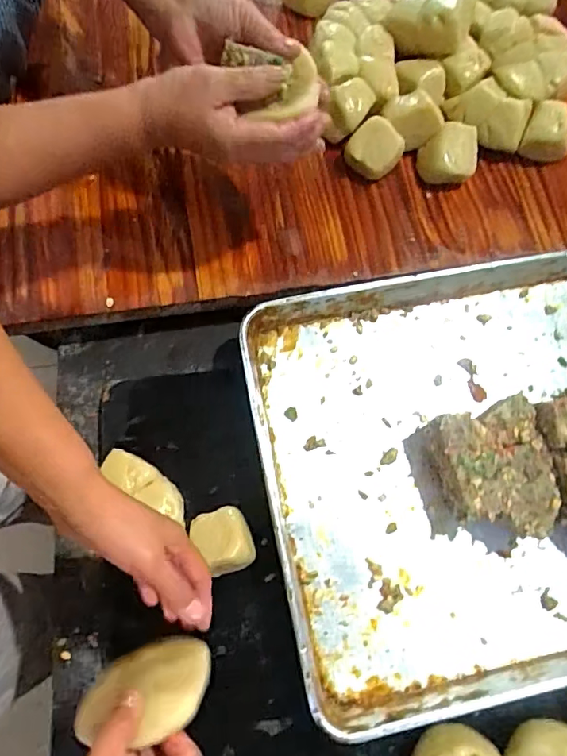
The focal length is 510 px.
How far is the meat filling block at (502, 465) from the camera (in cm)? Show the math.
Endpoints: (501, 400), (541, 538)
True span ~ 14.4 cm
Span in pixels = sqrt((541 - 501)**2 + (538 - 400)**2) = 144 px
Depth = focal length * true span / span in pixels = 510 * 14.4 / 144 = 51.0 cm
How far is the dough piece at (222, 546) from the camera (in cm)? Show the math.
Endpoints: (211, 511), (235, 572)
True span ~ 6.2 cm
Span in pixels = sqrt((235 - 211)**2 + (572 - 511)**2) = 66 px
Depth = focal length * true span / span in pixels = 510 * 6.2 / 66 = 47.9 cm
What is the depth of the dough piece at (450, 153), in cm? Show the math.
Endpoints: (447, 121), (447, 185)
True span ~ 7.3 cm
Span in pixels = 185 - 121 = 64 px
Depth = focal length * true span / span in pixels = 510 * 7.3 / 64 = 58.2 cm
